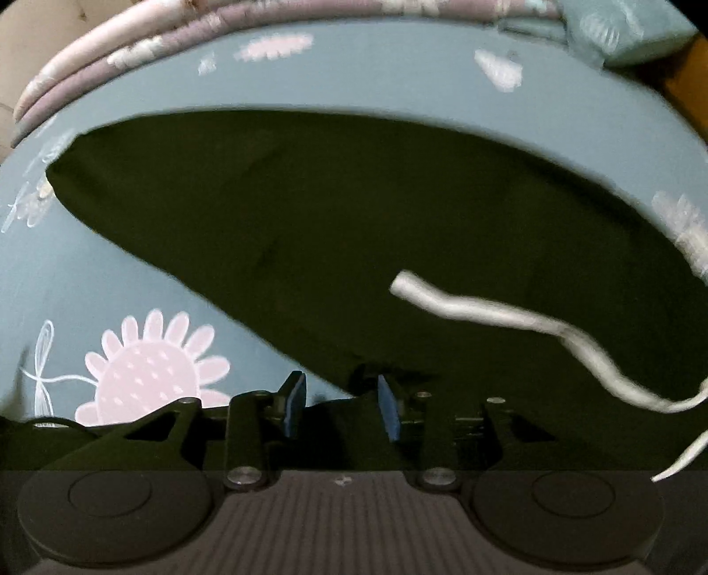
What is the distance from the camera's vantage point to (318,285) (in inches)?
8.38

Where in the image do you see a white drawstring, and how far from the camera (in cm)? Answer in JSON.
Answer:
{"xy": [522, 318], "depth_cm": 18.1}

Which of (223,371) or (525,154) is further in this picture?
(525,154)

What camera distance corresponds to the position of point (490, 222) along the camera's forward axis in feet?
0.72

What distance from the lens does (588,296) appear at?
0.18 meters

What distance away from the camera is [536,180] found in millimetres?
234

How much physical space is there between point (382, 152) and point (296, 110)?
127mm

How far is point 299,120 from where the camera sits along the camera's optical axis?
305 mm

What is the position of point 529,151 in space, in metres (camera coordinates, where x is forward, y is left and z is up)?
(0.244, -0.169, 0.139)

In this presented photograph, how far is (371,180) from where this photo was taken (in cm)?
25.3

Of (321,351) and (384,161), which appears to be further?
(384,161)

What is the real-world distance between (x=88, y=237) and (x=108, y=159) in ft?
0.46

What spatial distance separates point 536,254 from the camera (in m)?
0.20

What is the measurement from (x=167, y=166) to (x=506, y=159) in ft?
1.14

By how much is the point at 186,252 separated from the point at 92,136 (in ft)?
1.30

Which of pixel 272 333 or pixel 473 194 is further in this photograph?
pixel 473 194

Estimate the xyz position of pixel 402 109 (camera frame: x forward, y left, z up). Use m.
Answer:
(0.313, -0.062, 0.212)

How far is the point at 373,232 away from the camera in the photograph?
0.23m
